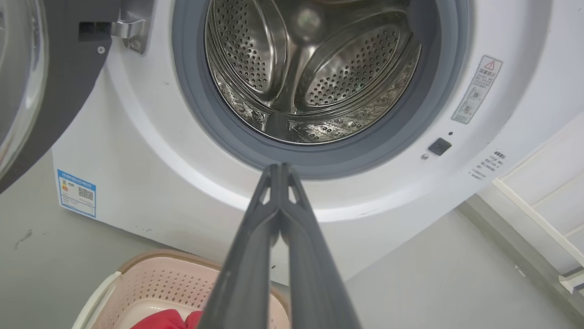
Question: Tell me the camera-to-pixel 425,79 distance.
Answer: 31.5 centimeters

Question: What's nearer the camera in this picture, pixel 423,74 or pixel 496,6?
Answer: Pixel 496,6

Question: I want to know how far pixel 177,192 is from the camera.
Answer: 41.5 centimeters

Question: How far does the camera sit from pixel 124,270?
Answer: 34.8 centimeters

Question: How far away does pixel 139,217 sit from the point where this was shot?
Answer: 47.0 centimeters

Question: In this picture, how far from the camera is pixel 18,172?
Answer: 23.6 centimeters

